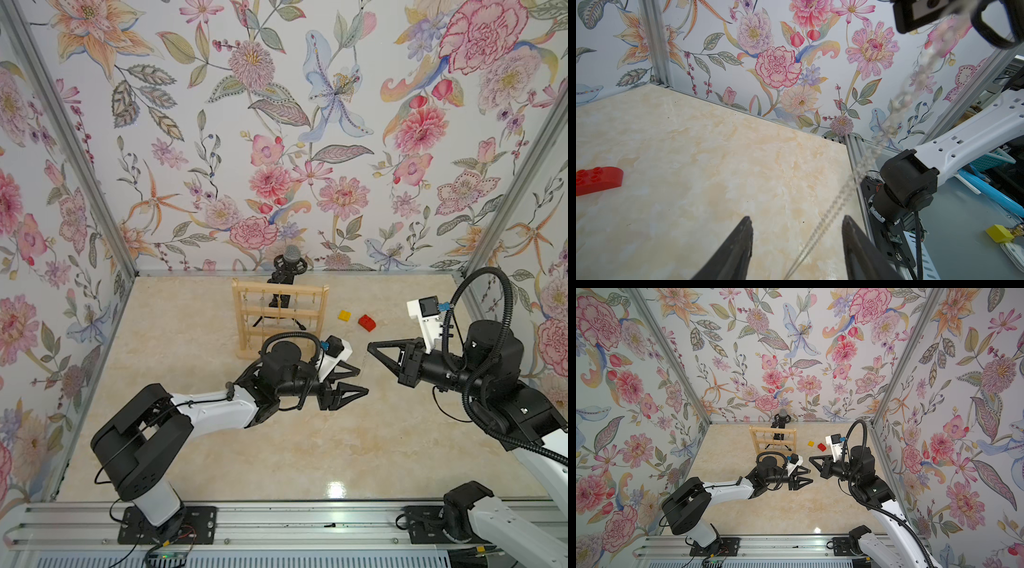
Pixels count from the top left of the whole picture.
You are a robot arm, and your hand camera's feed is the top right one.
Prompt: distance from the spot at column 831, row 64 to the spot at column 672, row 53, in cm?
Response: 57.1 cm

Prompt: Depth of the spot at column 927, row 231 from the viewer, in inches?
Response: 14.3 in

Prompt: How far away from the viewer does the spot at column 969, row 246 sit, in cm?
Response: 36.8 cm

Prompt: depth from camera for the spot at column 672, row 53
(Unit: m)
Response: 0.564 m

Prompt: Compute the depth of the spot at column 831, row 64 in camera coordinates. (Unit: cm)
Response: 52.0 cm

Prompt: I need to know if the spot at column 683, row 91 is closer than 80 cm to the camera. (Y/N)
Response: Y

